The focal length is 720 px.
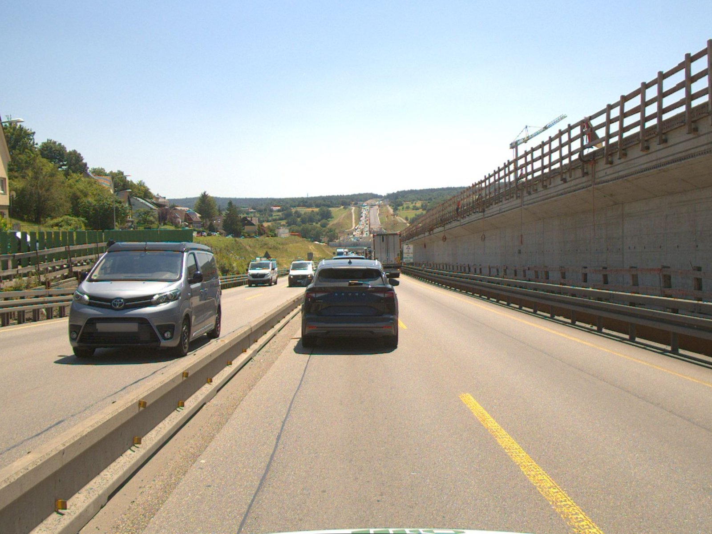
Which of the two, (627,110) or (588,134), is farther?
(588,134)

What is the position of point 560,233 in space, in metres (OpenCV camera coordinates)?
(9.04, -1.39, 31.58)

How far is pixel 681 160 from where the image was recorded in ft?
58.4

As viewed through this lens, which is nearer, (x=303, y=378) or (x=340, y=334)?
(x=303, y=378)

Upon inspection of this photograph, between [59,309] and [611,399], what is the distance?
22.1m

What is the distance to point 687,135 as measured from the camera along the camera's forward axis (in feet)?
57.2

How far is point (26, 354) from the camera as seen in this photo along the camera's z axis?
511 inches

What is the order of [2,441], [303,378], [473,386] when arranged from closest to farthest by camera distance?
[2,441], [473,386], [303,378]

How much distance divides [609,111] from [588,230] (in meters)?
6.54

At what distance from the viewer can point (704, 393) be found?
874cm

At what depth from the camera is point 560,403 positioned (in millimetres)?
7981

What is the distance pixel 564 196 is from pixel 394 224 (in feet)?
130

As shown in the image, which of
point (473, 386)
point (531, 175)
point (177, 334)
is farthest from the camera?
point (531, 175)

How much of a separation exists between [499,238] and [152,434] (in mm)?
40084

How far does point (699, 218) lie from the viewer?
19.0 meters

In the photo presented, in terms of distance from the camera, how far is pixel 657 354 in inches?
486

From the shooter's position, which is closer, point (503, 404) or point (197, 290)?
point (503, 404)

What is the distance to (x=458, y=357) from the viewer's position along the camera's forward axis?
39.1 feet

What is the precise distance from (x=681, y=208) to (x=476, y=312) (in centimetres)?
661

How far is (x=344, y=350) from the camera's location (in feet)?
42.2

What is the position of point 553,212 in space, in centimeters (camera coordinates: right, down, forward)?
(870, -231, 3151)

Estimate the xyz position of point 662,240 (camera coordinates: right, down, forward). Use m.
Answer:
(9.15, -0.73, 21.25)

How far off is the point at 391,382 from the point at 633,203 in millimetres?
16717
